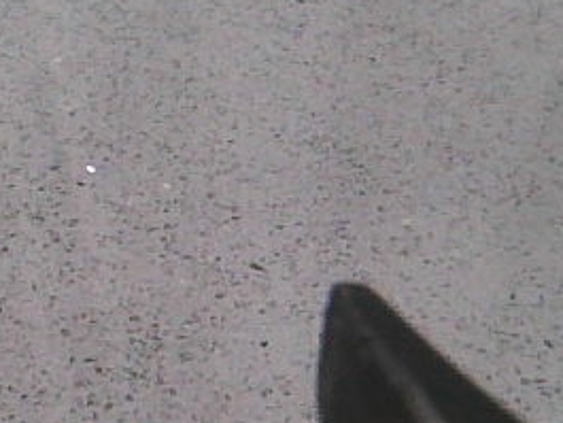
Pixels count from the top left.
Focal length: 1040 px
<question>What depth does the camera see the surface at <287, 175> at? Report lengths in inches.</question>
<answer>Maybe 16.5 inches.</answer>
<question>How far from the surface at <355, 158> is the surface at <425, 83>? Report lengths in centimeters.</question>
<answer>It comes to 5.9 centimeters.</answer>
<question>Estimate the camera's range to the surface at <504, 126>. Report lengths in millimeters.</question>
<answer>It's 451 millimeters away.</answer>
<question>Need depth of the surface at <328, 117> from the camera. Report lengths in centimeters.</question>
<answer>Its depth is about 44.5 centimeters.</answer>
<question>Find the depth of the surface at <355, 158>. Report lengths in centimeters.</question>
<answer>The depth is 43.0 centimeters.</answer>
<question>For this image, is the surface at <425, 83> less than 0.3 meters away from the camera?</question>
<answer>Nope.</answer>
